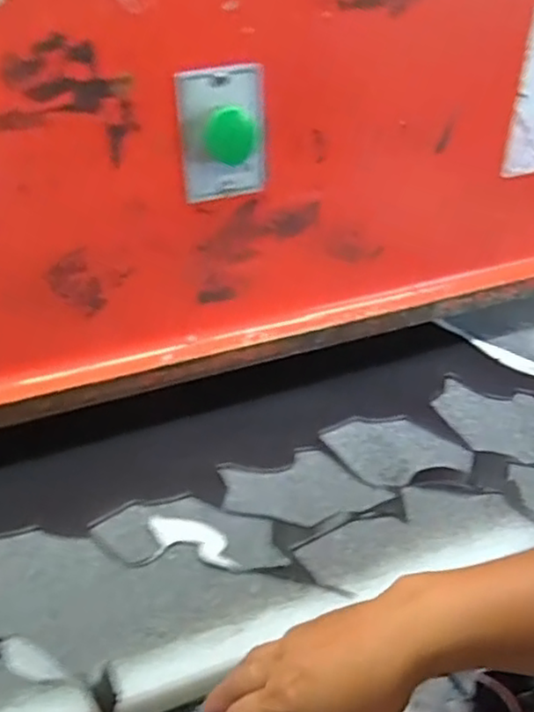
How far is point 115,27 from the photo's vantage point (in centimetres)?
49.8

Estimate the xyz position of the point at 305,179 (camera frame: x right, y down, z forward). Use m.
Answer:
(0.034, -0.140, 0.613)

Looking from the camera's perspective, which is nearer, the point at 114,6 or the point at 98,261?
the point at 114,6

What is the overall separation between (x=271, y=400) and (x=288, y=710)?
13.70 inches

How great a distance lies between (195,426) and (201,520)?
4.55 inches

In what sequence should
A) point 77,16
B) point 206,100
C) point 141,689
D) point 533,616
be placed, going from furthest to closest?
point 206,100
point 77,16
point 141,689
point 533,616

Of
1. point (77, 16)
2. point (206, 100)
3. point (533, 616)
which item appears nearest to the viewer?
point (533, 616)

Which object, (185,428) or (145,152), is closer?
(145,152)

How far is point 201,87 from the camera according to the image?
1.752 feet

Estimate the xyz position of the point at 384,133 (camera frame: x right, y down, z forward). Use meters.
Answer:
(0.101, -0.180, 0.622)

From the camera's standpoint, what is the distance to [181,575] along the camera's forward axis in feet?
1.67

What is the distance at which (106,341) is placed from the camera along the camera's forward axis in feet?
1.98

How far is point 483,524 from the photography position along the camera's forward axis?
1.801 feet

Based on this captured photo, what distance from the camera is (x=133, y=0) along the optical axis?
49.4 centimetres

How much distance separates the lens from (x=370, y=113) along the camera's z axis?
1.978ft

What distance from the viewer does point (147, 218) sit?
572 millimetres

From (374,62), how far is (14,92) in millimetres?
267

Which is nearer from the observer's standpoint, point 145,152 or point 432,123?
point 145,152

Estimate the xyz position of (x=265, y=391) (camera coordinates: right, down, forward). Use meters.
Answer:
(-0.001, 0.039, 0.689)

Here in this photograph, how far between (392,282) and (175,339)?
237 millimetres

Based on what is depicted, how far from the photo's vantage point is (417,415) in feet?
2.18

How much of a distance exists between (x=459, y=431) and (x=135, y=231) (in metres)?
0.34

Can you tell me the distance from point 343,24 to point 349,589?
414 millimetres
